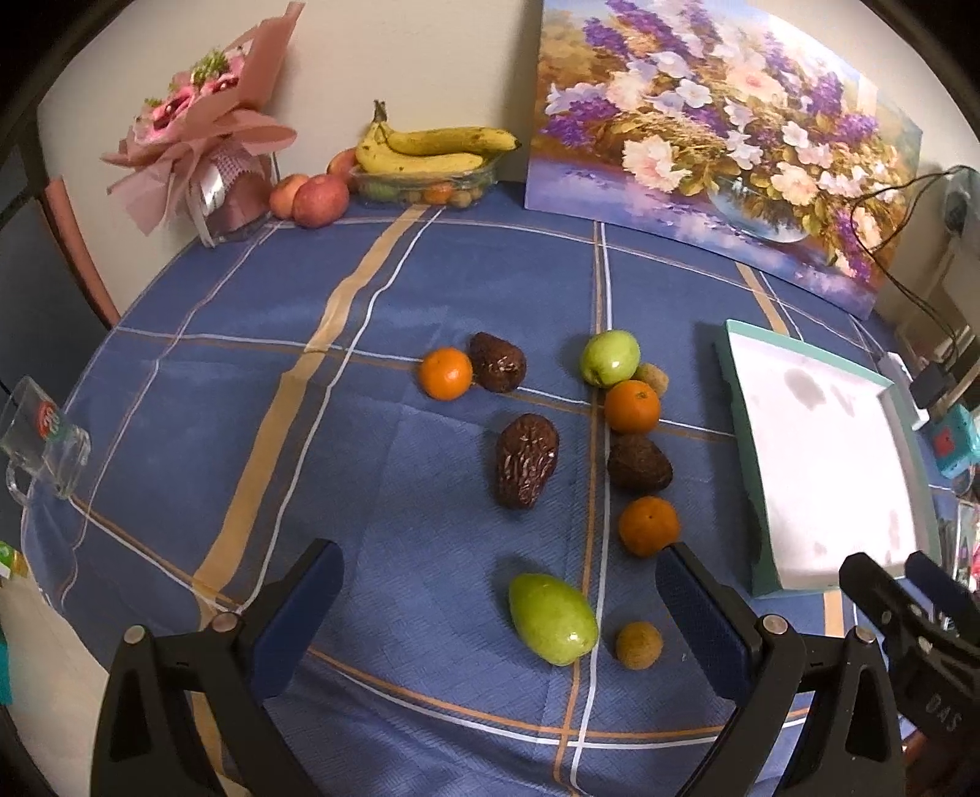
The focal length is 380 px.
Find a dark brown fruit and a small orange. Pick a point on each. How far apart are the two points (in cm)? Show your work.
Dark brown fruit: at (498, 362), depth ~ 24.2 cm
Small orange: at (446, 373), depth ~ 23.7 cm
Gap in the image plane ~ 3.4 cm
Depth gap = 24.2 - 23.7 = 0.5 cm
Straight-line distance = sqrt(gap in the image plane**2 + depth gap**2) = sqrt(3.4**2 + 0.5**2) = 3.4 cm
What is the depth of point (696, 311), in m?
0.318
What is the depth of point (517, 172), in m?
0.453
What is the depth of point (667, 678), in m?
0.162
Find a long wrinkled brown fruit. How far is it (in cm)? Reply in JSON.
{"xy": [525, 468], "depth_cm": 20.6}
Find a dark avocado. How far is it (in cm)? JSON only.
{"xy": [639, 463], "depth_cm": 20.7}
